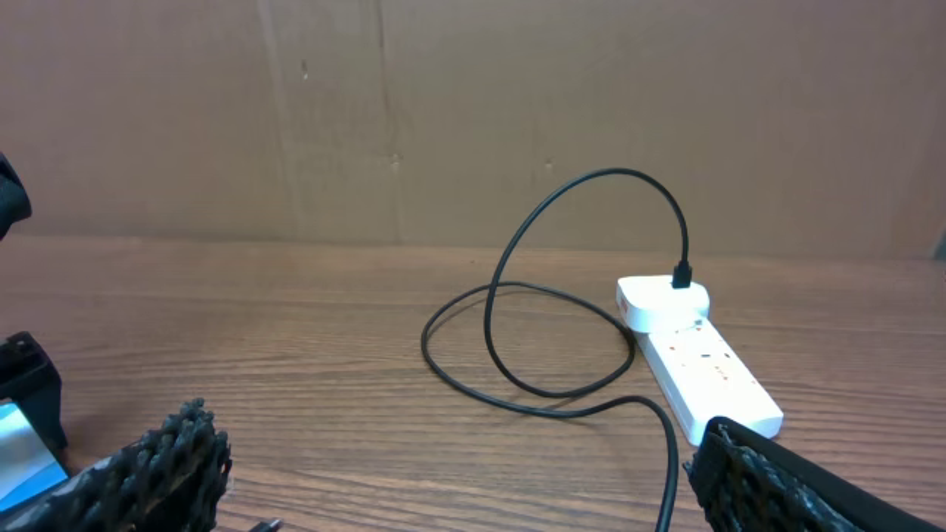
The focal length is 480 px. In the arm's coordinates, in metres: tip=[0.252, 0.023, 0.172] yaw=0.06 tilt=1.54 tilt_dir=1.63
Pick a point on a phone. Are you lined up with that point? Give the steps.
Phone: pixel (34, 472)
Going straight down, the gripper lands: below the image
Gap right in the image ≈ -0.266 m
Gap up in the image ≈ 0.131 m
Image right, in the arm's axes = (cos(yaw), sin(yaw)) = (cos(0.06), sin(0.06)) = (0.998, 0.060)
Image up, in the arm's axes = (-sin(yaw), cos(yaw)) = (-0.060, 0.998)
Move = gap right × image right + gap up × image up = -0.266 × (0.998, 0.060) + 0.131 × (-0.060, 0.998) = (-0.273, 0.115) m
Goal = tip + move = (0.252, 0.023) + (-0.273, 0.115) = (-0.021, 0.138) m
Length of the move = √((-0.273)² + 0.115²) = 0.296 m
Lined up (within 0.02 m)? 0.296 ≥ 0.02, so no
